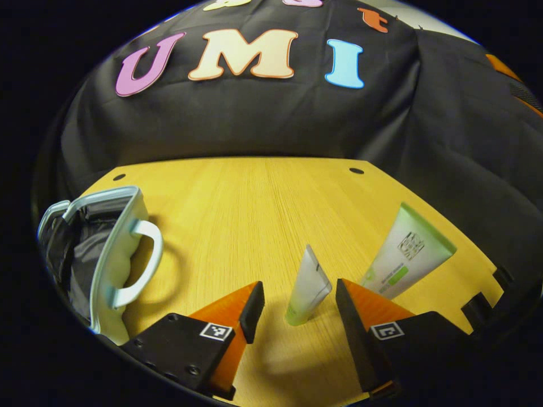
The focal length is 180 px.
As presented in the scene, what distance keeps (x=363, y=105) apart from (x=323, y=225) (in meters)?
0.577

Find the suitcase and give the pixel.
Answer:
(109,249)

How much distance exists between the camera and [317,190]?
0.428 meters

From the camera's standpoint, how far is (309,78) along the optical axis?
466mm

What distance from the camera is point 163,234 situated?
27.1 cm

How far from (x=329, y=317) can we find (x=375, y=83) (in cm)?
81.3

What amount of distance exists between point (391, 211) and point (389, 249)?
307 mm

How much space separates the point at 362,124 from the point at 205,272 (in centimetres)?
72.9

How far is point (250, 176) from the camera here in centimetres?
48.3

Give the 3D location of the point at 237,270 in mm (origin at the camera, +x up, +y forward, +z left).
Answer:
(-99, 222, 47)

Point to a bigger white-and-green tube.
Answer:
(409, 251)

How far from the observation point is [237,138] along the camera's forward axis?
0.591 meters

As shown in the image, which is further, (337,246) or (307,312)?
(337,246)

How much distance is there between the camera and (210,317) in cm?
8.2

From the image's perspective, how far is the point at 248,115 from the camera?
21.25 inches

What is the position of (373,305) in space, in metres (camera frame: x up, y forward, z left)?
(-0.074, 0.084, -0.062)

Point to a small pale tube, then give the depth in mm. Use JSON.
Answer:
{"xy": [307, 285], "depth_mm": 108}

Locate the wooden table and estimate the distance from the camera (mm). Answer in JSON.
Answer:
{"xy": [256, 203], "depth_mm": 366}

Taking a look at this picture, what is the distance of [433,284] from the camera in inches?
6.71

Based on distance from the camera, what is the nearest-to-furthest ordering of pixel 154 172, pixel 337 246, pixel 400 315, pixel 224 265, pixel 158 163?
pixel 400 315
pixel 224 265
pixel 337 246
pixel 154 172
pixel 158 163

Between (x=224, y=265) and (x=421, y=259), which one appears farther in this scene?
(x=224, y=265)
